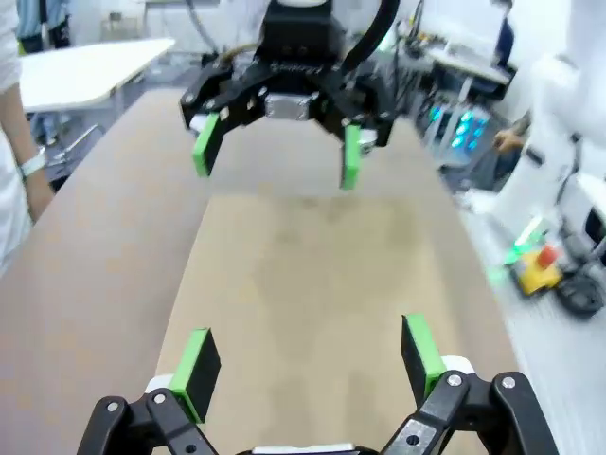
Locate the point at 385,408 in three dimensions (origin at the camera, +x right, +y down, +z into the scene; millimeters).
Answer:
(50, 108, 189)

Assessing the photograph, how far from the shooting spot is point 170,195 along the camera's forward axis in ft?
1.396

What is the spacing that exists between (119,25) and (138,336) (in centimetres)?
385.6

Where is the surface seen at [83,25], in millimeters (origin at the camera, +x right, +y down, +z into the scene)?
(-2390, -2256, 2686)

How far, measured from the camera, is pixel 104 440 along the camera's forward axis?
76 mm

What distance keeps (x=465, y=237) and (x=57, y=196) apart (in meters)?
0.583

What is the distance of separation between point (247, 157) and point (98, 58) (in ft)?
2.600

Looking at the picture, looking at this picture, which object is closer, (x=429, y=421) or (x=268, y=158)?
(x=429, y=421)

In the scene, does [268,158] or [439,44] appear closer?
[268,158]

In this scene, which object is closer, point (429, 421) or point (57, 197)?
point (429, 421)

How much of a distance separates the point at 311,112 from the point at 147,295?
0.232 metres

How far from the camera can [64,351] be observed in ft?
0.821

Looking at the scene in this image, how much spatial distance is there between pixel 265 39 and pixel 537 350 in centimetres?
62.5

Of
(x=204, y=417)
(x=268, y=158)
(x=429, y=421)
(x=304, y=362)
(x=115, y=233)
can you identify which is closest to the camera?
(x=429, y=421)

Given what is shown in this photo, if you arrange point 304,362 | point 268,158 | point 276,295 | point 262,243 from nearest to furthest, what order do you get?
point 304,362, point 276,295, point 262,243, point 268,158

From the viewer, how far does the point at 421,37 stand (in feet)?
6.480

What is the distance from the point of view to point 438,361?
0.107 meters

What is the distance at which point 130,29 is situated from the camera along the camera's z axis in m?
2.826

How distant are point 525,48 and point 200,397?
11.366ft

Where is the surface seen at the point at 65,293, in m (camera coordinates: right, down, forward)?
(-0.247, 0.063, 0.293)

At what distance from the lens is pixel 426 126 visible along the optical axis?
232.9 cm

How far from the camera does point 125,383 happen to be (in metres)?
0.246

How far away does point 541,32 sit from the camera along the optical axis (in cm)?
210.8
